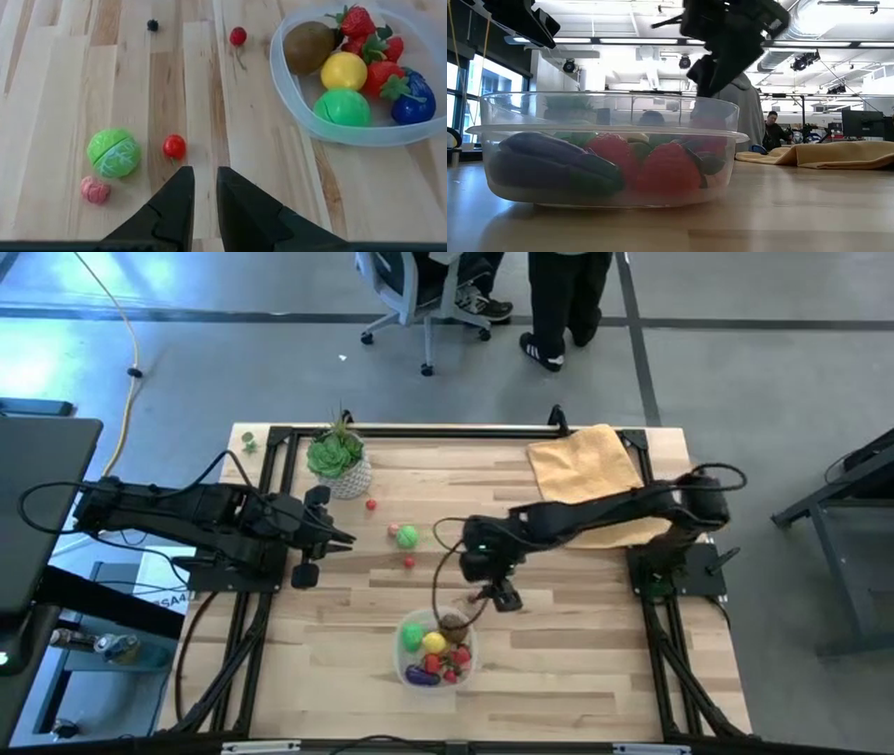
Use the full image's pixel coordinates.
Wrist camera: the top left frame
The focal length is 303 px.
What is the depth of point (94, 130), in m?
0.334
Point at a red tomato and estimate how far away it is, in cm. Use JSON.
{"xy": [173, 147], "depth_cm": 30.1}
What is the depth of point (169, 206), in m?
0.073
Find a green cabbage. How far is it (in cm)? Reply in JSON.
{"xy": [111, 153], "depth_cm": 27.9}
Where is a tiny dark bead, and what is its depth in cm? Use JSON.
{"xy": [152, 25], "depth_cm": 39.3}
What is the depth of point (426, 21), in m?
0.370
